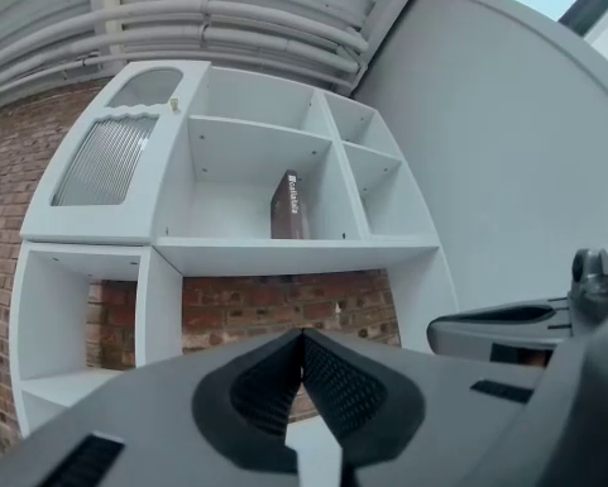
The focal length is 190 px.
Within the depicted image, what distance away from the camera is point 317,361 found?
9.3cm

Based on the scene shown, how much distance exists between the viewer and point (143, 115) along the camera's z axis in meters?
0.298

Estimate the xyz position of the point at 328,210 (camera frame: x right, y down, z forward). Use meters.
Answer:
(0.067, -0.092, 0.525)

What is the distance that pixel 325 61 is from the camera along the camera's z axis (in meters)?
0.907

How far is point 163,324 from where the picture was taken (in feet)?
0.911

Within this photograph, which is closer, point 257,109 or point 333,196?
point 333,196

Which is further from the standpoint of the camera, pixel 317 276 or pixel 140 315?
pixel 317 276

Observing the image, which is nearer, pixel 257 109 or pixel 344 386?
pixel 344 386

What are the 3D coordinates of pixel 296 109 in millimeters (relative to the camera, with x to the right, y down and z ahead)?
(-27, -534, 660)

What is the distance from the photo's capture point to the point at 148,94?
1.075 ft

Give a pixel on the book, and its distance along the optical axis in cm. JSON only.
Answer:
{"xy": [287, 204], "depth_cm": 46.7}

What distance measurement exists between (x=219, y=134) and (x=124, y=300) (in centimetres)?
53.8

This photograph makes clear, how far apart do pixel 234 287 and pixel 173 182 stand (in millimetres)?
343

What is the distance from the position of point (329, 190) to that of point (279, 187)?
14.4 centimetres

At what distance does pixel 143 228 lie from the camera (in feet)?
0.756

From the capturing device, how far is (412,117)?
888 millimetres

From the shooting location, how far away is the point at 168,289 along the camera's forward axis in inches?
12.63

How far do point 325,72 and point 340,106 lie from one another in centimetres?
75.4
